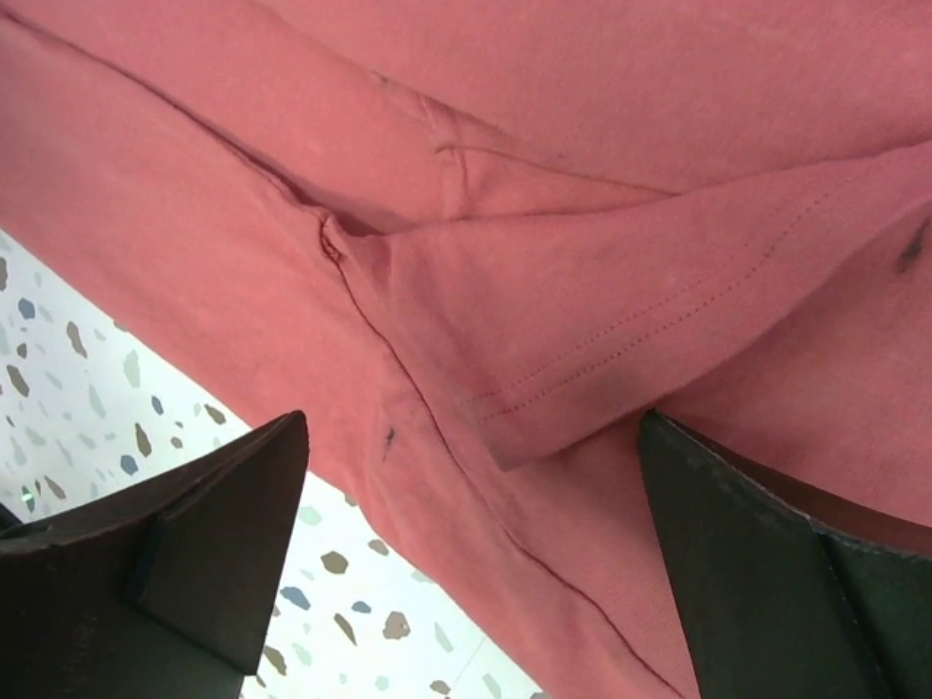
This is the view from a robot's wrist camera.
> How far should you strafe to line up with the red cloth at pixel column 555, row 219, in inches?
0.9 in to the right
> How far does the arm still need to advance before the fingertips are even with the red cloth, in inches?
Approx. 1.8 in
